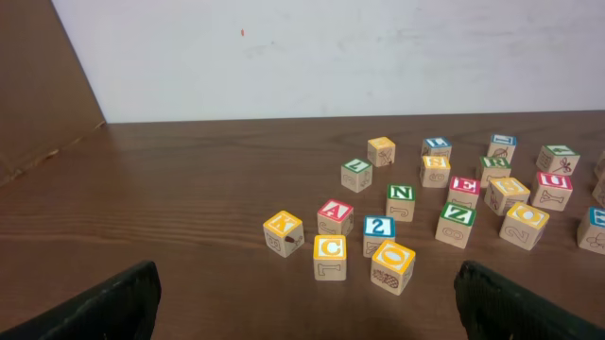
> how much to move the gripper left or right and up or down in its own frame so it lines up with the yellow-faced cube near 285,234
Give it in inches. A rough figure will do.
left by 1 in, then down by 5 in
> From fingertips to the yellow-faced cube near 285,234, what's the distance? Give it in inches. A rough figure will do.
approx 8 in
